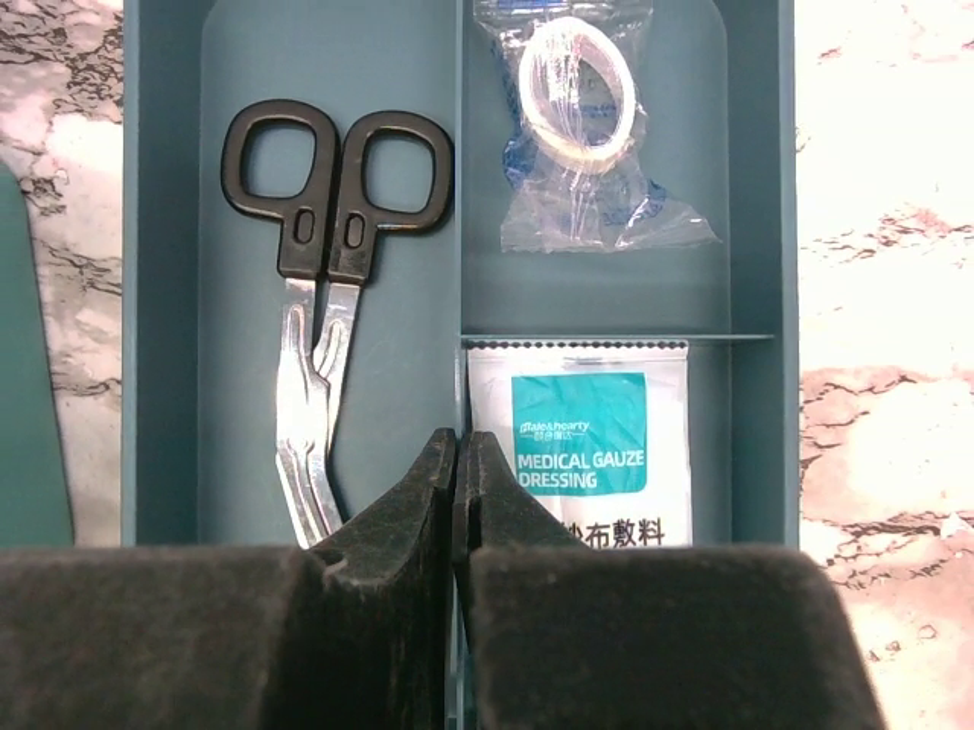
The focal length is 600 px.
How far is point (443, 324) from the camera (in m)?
0.156
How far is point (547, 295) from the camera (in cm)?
15.5
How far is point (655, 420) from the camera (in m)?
0.152
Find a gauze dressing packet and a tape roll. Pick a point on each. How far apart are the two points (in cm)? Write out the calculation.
Gauze dressing packet: at (586, 422), depth ~ 14.9 cm
Tape roll: at (569, 37), depth ~ 14.5 cm
Offset in the image plane ~ 9.4 cm
Depth offset = 14.9 - 14.5 = 0.4 cm
Straight-line distance = sqrt(offset in the image plane**2 + depth offset**2) = sqrt(9.4**2 + 0.4**2) = 9.4 cm
